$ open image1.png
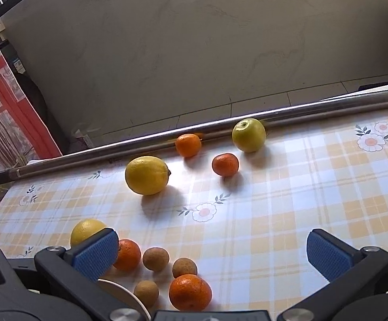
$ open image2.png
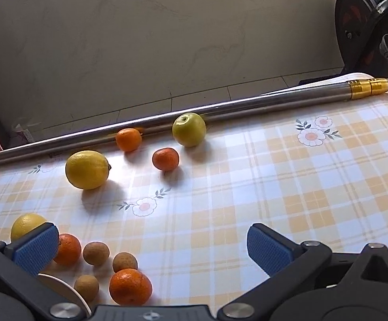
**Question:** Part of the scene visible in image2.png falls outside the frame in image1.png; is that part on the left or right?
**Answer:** right

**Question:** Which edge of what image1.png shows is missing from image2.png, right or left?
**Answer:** left

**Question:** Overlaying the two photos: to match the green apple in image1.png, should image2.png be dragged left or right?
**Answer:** right

